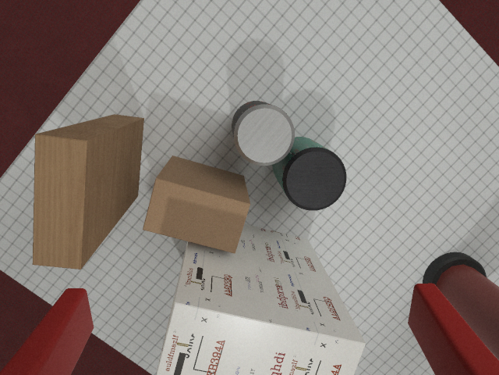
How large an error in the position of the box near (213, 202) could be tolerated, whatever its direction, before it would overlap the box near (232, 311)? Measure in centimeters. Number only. 1
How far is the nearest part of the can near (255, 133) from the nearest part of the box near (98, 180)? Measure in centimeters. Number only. 12
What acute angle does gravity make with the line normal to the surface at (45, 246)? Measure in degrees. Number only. 0
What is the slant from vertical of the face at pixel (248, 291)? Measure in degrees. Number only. 0
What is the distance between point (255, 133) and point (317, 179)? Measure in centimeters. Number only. 9
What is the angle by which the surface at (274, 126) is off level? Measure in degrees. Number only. 0
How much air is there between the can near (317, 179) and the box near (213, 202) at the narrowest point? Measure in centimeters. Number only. 4
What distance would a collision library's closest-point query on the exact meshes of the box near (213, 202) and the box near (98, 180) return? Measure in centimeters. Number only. 3
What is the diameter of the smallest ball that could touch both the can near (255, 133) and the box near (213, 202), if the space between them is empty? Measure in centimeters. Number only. 4
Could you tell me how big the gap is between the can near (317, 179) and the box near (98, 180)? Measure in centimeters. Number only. 18
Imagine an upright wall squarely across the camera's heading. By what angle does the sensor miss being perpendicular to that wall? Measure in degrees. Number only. 14
